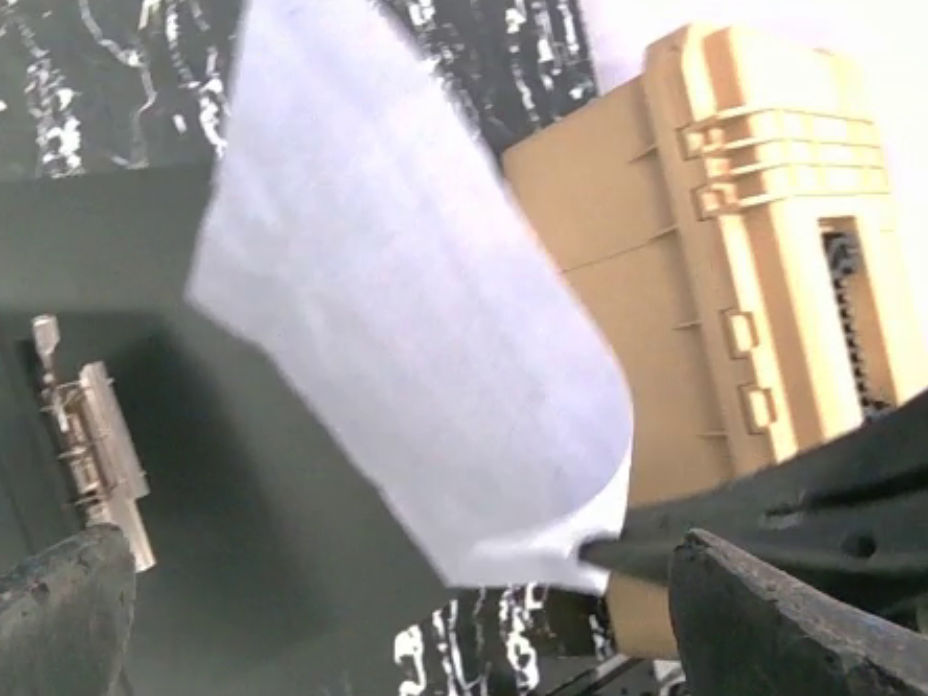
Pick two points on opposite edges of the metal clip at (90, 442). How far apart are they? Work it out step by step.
Real size ≈ 3.4 cm
Opposite edges: (60, 454), (127, 430)
Size in pixels = √((127 − 60)² + (454 − 430)²) = 71 px
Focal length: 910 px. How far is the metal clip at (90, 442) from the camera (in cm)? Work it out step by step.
Depth = focal length × real size ÷ size in pixels = 910 × 3.4 ÷ 71 = 43.6 cm
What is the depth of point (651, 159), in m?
0.60
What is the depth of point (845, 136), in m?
0.64
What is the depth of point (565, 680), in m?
0.68
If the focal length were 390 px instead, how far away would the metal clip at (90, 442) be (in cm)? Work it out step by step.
Depth = focal length × real size ÷ size in pixels = 390 × 3.4 ÷ 71 = 18.7 cm
